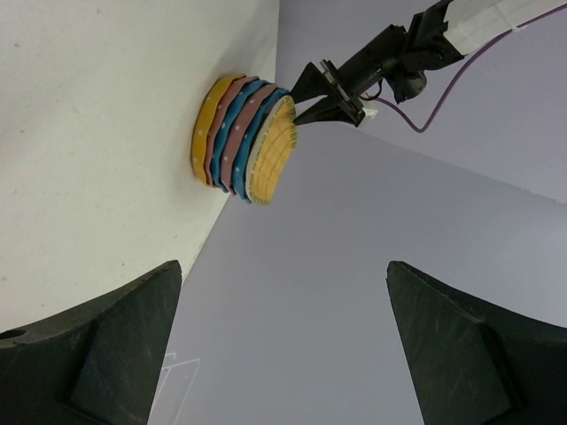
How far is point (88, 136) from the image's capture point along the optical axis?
304mm

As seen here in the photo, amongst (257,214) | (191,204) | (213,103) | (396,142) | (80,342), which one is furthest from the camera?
(396,142)

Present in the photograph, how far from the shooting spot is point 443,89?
757 millimetres

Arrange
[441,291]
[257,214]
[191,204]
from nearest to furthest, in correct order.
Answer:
[441,291] → [191,204] → [257,214]

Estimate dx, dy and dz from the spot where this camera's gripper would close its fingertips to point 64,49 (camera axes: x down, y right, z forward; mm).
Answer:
(-144, -161, 102)

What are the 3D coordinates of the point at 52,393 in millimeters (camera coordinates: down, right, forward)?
(35, -47, 68)

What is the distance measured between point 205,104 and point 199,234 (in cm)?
28.9

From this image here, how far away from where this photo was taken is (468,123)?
80.0cm

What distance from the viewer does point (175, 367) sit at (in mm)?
639

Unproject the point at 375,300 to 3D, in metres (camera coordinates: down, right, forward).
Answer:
(0.179, 0.182, 0.726)

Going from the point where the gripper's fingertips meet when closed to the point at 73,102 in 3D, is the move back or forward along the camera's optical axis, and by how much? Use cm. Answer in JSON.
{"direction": "forward", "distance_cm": 12.7}

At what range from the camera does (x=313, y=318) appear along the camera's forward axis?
70.0 centimetres

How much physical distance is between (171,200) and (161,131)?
125 mm

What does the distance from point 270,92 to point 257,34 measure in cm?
18.2

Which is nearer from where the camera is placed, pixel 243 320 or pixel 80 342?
pixel 80 342

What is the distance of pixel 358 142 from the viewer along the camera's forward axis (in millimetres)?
922

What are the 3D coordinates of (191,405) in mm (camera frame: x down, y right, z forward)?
(339, -170, 612)

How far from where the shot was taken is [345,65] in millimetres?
529

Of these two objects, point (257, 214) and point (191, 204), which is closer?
point (191, 204)

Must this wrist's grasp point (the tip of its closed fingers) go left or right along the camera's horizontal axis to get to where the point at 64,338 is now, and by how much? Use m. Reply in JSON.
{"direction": "left", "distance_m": 0.045}

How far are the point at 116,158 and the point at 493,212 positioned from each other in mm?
846

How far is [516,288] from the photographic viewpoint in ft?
2.503

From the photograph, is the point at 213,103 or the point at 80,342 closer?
the point at 80,342

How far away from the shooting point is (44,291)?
1.051ft

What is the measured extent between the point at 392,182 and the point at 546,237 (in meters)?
0.387

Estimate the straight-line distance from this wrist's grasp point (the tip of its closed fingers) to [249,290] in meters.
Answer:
0.588

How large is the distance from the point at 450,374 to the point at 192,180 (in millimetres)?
525
